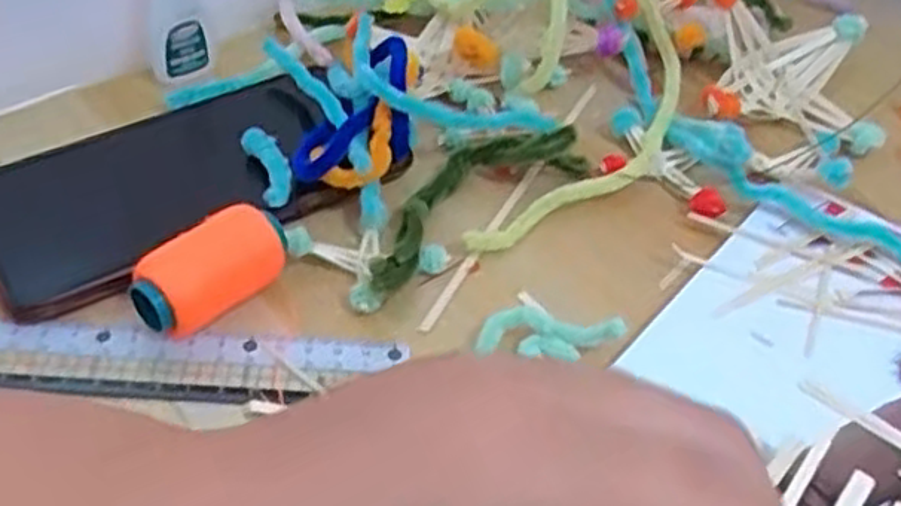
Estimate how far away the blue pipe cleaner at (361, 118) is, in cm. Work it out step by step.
Edge pixels: (406, 45), (298, 182)
True size ≈ 7.0 cm
Size in pixels = √((406 - 298)² + (182 - 45)²) = 174 px
Focal length ≈ 940 px
Distance from the camera = focal length · true size / size in pixels = 940 · 7.0 / 174 = 37.8 cm
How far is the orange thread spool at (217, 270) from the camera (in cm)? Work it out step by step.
Edge pixels: (137, 314), (280, 226)
True size ≈ 5.8 cm
Size in pixels = √((280 - 137)² + (314 - 226)²) = 168 px
Distance from the camera = focal length · true size / size in pixels = 940 · 5.8 / 168 = 32.5 cm
